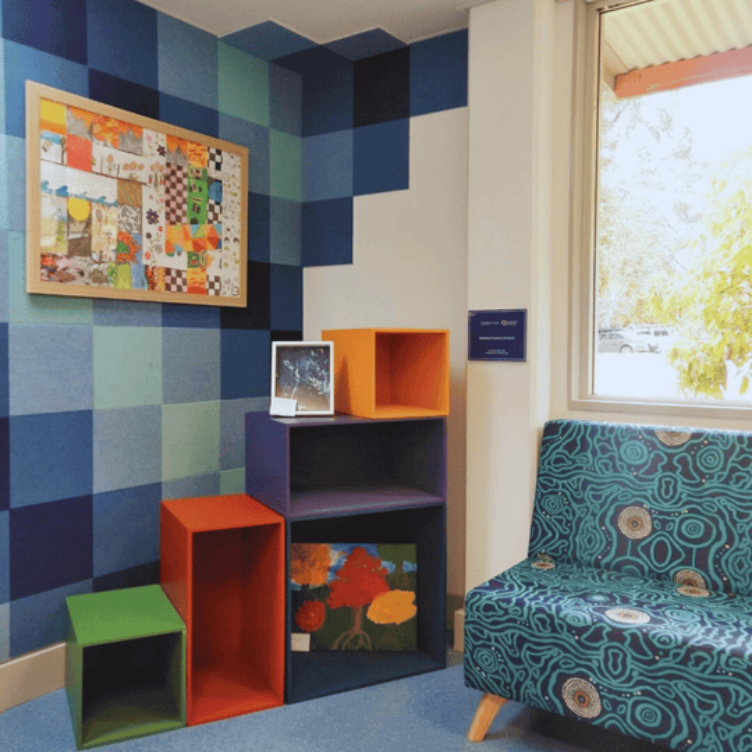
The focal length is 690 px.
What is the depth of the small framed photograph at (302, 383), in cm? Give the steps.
Opposite edges: (301, 341), (301, 415)
Physical size ≈ 26.7 cm
Size in pixels = 415 - 341 = 74 px
Distance = focal length · physical size / size in pixels = 690 · 26.7 / 74 = 249.0 cm
